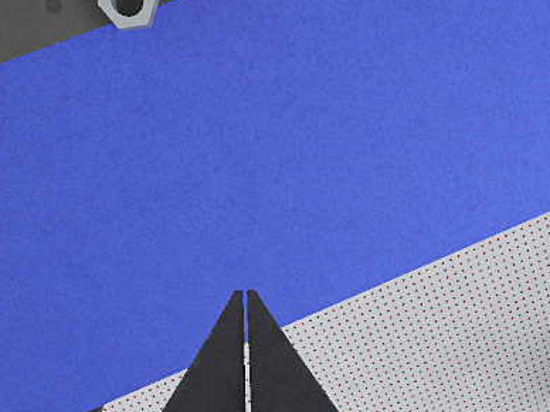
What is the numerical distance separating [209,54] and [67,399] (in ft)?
0.782

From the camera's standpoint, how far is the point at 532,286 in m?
1.392

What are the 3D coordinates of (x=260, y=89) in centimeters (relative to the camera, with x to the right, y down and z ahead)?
(-0.9, -6.6, 26.9)

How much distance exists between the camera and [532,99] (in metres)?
0.291

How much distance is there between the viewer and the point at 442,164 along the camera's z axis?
0.964 ft

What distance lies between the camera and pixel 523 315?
1.413 meters

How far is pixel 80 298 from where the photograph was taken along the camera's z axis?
286mm

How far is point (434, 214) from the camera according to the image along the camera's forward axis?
302mm

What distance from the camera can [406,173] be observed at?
0.292 meters

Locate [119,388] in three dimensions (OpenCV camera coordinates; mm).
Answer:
(-103, 121, 305)

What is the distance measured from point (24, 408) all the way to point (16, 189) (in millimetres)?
148

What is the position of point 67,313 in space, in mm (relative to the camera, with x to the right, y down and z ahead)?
(-130, 67, 288)

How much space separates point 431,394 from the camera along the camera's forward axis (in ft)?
4.746

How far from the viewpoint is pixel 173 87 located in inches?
10.33
